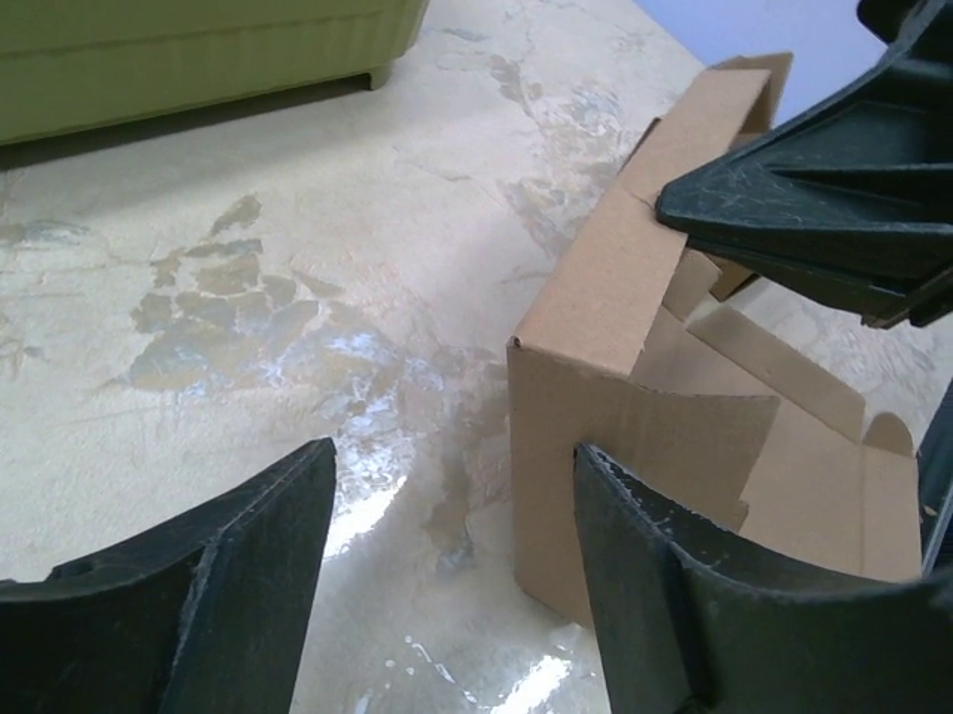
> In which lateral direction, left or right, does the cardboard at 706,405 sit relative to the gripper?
Right.
